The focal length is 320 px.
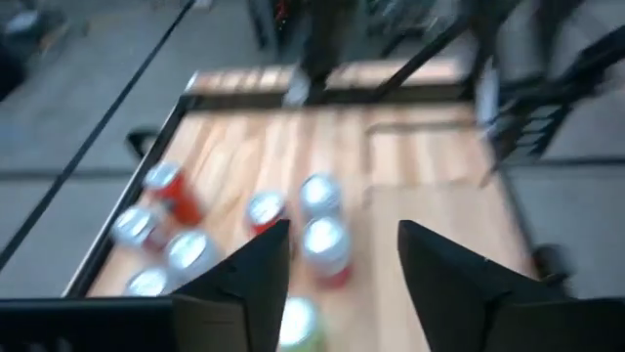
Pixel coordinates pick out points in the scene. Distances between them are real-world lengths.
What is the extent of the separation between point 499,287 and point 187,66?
3.12 metres

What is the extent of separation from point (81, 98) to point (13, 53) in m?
0.91

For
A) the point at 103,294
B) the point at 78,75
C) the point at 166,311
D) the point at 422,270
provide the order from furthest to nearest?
the point at 78,75, the point at 103,294, the point at 422,270, the point at 166,311

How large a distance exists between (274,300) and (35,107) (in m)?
3.42

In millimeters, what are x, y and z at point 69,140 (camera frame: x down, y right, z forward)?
(-274, -1724, 2191)

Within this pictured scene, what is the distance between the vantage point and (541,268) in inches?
18.10

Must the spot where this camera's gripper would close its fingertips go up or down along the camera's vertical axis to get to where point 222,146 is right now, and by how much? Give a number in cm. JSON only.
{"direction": "up", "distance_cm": 10.0}

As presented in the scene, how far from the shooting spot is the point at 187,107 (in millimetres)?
875

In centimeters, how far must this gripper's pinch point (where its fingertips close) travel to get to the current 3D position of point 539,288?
5.9

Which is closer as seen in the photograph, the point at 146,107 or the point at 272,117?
the point at 272,117

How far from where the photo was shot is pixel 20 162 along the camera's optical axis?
2.07m

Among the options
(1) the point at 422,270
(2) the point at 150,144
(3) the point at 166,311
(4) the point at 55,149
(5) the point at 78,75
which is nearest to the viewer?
(3) the point at 166,311

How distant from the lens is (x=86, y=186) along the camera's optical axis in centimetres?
187.3

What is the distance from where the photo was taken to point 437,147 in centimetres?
69.1

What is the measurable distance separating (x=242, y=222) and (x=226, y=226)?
1.25 inches

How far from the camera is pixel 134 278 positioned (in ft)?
1.34

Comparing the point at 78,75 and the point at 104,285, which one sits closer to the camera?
the point at 104,285

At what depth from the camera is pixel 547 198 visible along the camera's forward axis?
4.963 feet

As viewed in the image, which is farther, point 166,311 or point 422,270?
point 422,270

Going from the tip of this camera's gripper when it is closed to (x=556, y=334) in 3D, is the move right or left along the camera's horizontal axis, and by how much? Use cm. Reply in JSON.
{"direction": "right", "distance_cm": 2.4}

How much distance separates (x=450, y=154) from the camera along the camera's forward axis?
671 mm

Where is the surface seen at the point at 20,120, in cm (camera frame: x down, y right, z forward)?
(-45.6, -230.3, 243.4)

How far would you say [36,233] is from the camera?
5.460 ft

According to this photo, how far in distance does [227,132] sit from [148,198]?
24.7cm

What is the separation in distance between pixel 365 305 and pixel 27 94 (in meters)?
3.54

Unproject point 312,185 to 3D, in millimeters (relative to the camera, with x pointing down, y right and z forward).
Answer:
(9, -4, 489)

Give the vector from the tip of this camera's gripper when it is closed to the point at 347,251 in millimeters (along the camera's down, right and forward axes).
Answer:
(78, 32, 313)
